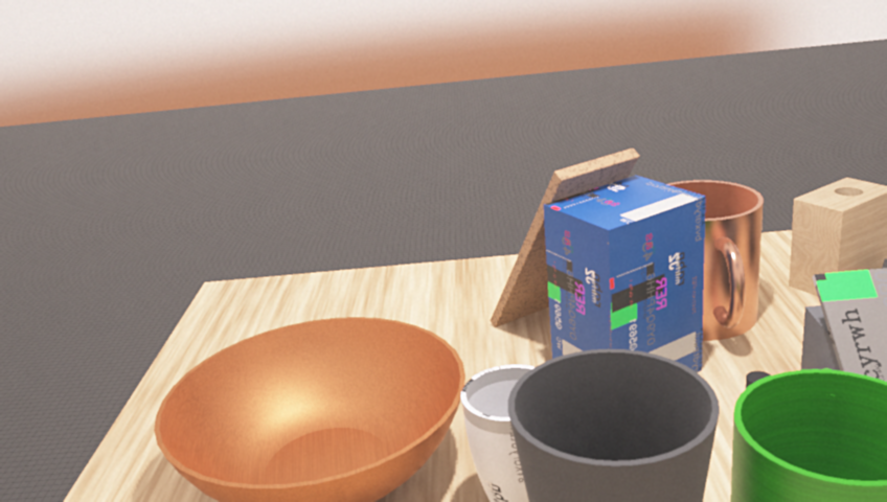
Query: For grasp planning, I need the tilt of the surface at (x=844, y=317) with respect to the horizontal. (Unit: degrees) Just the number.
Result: 37
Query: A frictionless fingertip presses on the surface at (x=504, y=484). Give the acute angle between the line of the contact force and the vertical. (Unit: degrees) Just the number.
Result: 80
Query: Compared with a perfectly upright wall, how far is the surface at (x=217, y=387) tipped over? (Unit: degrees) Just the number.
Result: 28
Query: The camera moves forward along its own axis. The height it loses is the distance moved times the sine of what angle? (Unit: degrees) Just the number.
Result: 23
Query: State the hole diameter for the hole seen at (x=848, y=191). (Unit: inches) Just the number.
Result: 0.8
